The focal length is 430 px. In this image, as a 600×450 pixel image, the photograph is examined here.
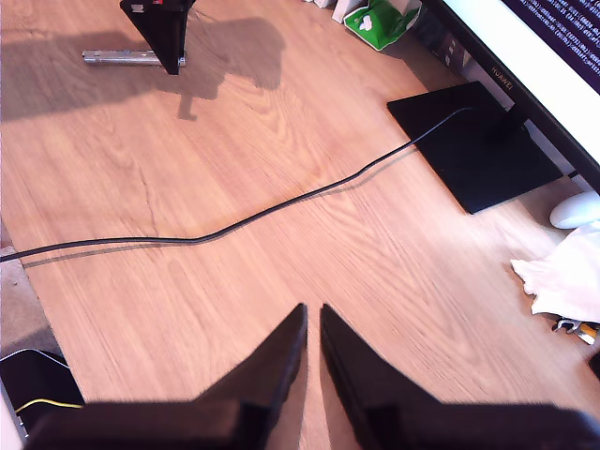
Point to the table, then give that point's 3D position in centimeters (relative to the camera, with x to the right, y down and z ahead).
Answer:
[187, 169], at (-12.0, -5.7, 43.5)

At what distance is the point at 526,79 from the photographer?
0.435m

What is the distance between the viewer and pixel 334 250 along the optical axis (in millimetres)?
429

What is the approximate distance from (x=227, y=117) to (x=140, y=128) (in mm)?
95

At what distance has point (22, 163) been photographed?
393mm

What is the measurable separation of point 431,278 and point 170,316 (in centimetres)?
25.8

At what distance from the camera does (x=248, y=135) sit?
480 mm

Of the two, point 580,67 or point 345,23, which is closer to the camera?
point 580,67

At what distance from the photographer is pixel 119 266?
366 millimetres

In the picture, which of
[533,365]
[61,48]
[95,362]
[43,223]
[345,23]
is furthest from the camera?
[345,23]

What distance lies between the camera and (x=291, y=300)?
389mm

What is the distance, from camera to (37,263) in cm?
35.1

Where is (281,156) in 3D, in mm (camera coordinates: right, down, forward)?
(-27, -77, 477)

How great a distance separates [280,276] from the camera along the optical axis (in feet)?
1.310

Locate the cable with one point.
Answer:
(281, 206)

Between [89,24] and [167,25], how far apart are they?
0.152 meters

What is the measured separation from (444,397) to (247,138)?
1.076ft

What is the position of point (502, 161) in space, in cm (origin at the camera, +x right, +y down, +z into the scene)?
(25.6, -8.3, 55.9)
